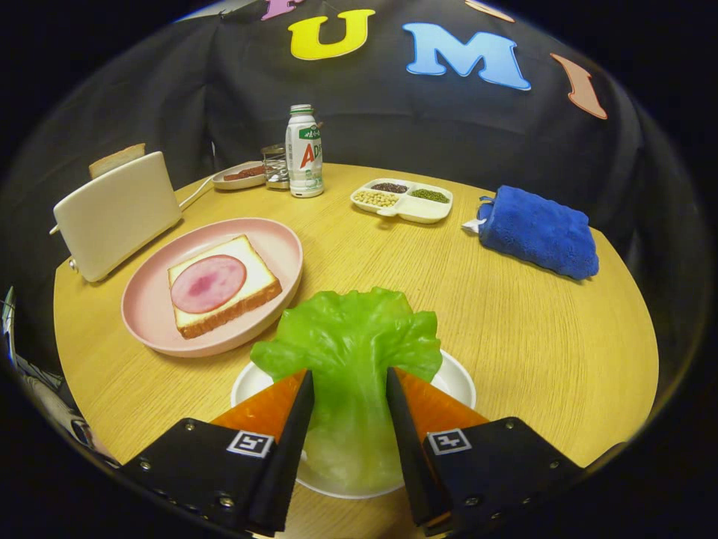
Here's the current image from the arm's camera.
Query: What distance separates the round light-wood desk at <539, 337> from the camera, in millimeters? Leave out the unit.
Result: 163
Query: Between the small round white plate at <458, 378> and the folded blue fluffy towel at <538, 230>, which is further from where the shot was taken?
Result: folded blue fluffy towel
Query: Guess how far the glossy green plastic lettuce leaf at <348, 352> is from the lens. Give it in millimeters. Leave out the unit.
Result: 142
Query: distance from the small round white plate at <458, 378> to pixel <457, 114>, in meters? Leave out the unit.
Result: 0.653
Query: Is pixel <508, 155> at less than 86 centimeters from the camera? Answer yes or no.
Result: yes
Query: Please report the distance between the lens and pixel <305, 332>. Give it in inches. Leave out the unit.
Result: 6.0
